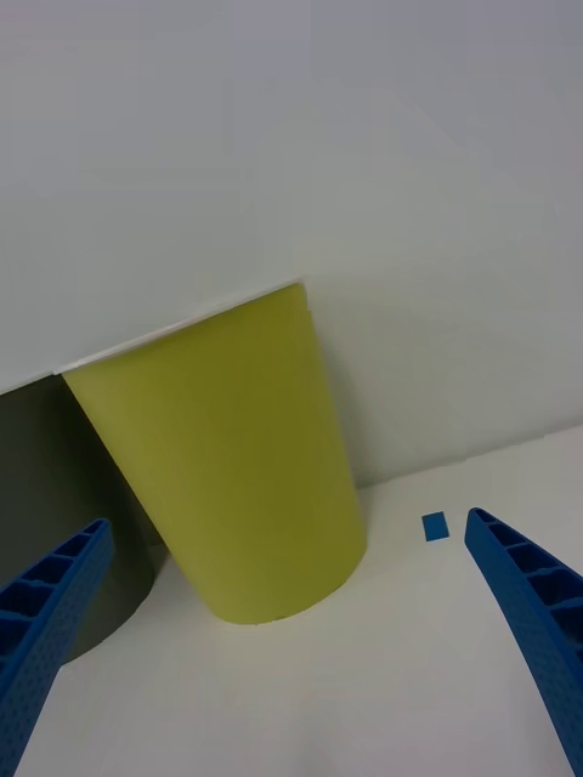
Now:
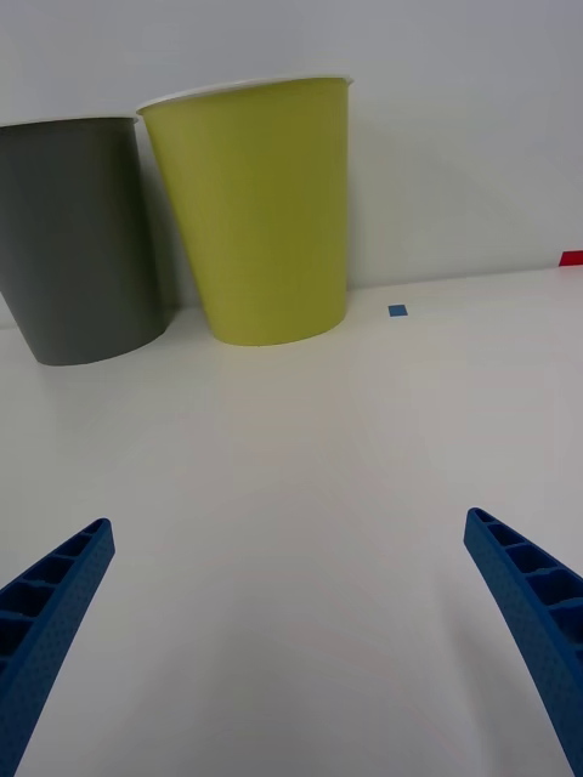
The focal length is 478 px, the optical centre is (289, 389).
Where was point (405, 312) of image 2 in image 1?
[444, 526]
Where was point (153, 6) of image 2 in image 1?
[89, 246]
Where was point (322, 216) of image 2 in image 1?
[305, 451]
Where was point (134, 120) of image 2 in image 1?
[76, 369]
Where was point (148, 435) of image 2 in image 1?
out of view
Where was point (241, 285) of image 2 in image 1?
[219, 556]
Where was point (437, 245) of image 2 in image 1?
[467, 414]
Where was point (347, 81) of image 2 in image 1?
[301, 284]
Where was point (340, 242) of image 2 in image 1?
[339, 465]
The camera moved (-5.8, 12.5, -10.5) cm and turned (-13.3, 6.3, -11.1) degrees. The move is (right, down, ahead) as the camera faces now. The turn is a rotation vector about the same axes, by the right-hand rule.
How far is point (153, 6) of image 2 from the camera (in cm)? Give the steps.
In image 1: (89, 246)
Lens distortion: small
Corrected for the turn = (89, 246) rotated by (13.3, -6.3, 11.1) degrees = (45, 51)
Disparity in x = 45 − 153 = -108 px
Pixels from centre = 45 − 289 = -244 px
Depth = (focal length × move right − pixels from centre × move ahead) ÷ disparity = (478 × (-5.8) − (-244) × (-10.5)) ÷ (-108) = (-2772.4 − 2562) ÷ (-108) = -5334.4 ÷ (-108) = 49.4 cm
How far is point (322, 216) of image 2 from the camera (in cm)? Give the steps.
In image 1: (305, 451)
Lens distortion: small
Corrected for the turn = (305, 451) rotated by (13.3, -6.3, 11.1) degrees = (251, 337)
Disparity in y = 337 − 216 = 121 px
Pixels from centre = 337 − 389 = -52 px
Depth = (focal length × move down − pixels from centre × move ahead) ÷ disparity = (478 × 12.5 − (-52) × (-10.5)) ÷ 121 = (5975 − 546) ÷ 121 = 5429 ÷ 121 = 44.9 cm
